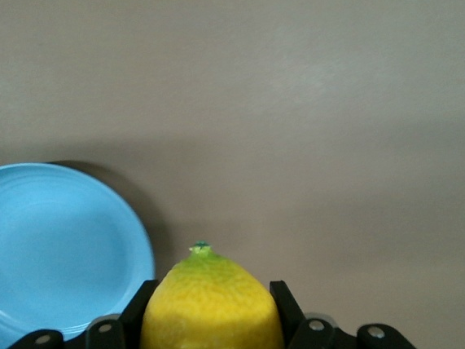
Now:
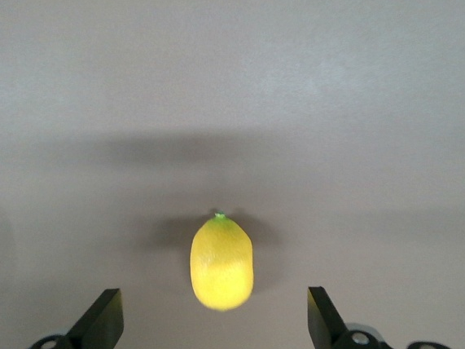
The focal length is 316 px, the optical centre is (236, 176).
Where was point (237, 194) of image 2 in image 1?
[435, 176]
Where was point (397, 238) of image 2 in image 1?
out of view
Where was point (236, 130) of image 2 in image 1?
[442, 115]
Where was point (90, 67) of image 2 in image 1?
[314, 53]
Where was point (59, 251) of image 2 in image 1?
[258, 243]
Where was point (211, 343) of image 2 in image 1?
[395, 322]
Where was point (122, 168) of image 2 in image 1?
[334, 154]
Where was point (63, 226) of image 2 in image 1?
[267, 216]
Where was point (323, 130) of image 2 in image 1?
out of view
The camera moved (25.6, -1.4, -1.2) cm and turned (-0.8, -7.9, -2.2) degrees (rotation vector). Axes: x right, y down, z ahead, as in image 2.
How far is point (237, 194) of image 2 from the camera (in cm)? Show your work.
In image 1: (435, 176)
Lens distortion: small
Without the rotation = (435, 176) rotated by (0.8, 7.9, 2.2) degrees = (502, 181)
Parallax in x = 502 - 237 = 265 px
Pixels from centre = 502 - 236 = 266 px
Depth = (focal length * move right - pixels from centre * move ahead) / parallax = (316 * 25.6 - 266 * (-1.2)) / 265 = (8089.6 - (-319.2)) / 265 = 8408.8 / 265 = 31.7 cm
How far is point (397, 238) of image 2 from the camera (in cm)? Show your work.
In image 1: out of view, so can't triangulate
Depth ≈ 31.4 cm
